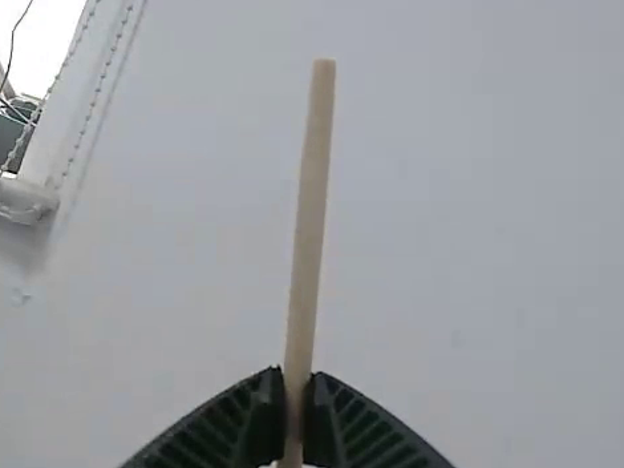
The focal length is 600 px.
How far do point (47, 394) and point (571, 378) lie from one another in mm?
366

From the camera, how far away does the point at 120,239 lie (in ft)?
1.452

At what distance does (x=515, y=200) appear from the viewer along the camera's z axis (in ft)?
1.084

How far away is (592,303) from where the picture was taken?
11.97 inches

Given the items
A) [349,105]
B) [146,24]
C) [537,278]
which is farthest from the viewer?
[146,24]

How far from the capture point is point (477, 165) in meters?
0.343

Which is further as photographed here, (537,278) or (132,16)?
(132,16)

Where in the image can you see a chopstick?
(312,212)

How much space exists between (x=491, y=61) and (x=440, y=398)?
0.639 ft

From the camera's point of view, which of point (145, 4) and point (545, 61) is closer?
point (545, 61)

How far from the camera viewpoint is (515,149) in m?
0.336

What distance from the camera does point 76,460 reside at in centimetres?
42.9

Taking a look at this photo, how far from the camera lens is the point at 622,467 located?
0.283 metres

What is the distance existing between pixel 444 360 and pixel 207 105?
23.8cm

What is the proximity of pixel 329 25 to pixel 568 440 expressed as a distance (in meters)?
0.286

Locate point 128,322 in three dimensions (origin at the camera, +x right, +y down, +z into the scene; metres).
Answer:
(-0.131, 0.063, 0.429)

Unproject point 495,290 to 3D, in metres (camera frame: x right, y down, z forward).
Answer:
(0.101, 0.031, 0.325)

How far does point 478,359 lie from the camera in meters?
0.322
